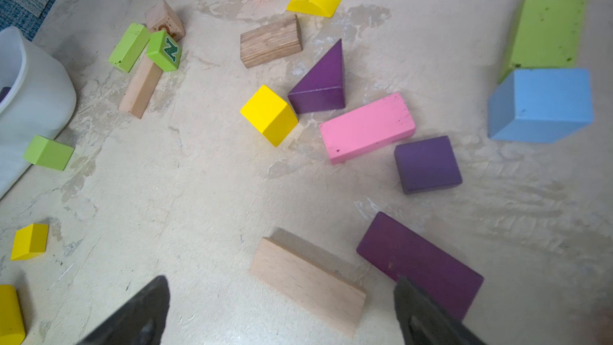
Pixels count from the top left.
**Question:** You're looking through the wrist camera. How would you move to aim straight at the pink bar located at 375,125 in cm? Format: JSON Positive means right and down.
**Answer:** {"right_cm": 6.6, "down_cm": -3.7}

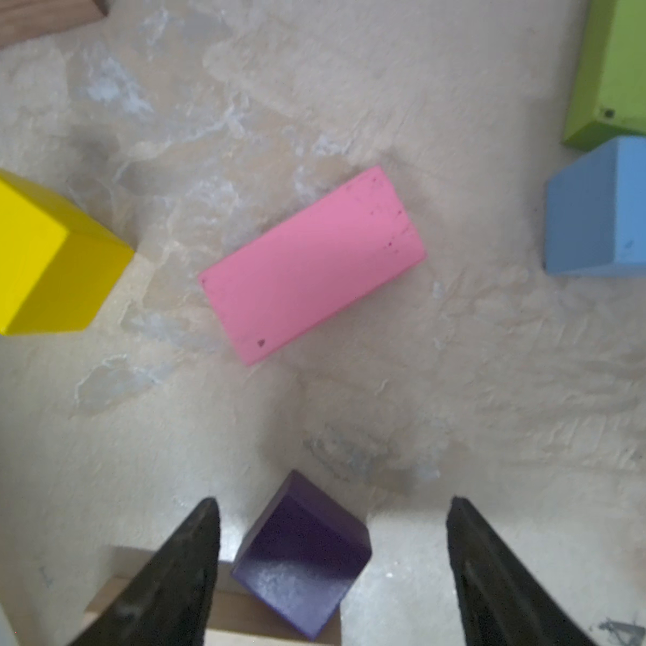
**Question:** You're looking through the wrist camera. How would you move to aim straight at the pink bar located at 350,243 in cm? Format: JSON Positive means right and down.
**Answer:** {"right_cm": 0.3, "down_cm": -6.0}

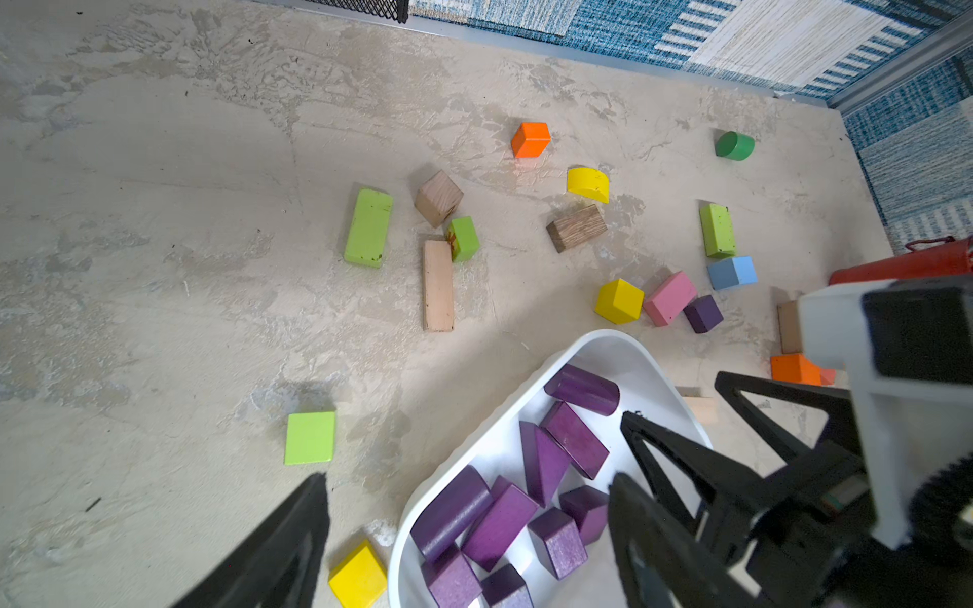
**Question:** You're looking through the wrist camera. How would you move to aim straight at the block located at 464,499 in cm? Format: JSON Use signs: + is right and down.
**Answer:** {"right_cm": -0.4, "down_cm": 14.1}

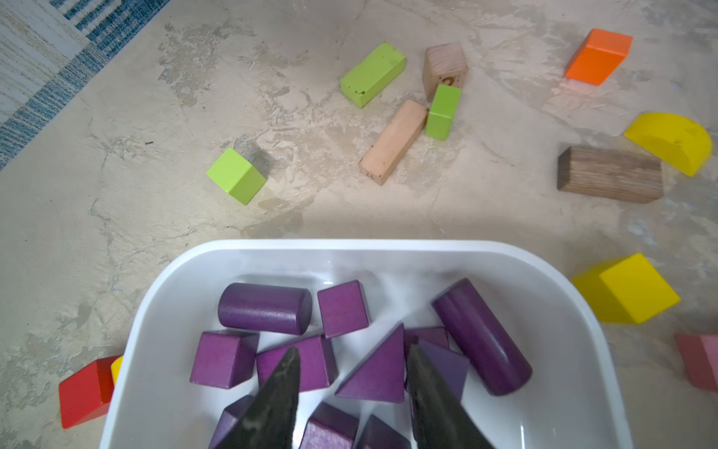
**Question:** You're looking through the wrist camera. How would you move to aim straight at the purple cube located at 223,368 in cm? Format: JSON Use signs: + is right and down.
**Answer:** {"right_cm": -8.9, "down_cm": 6.8}

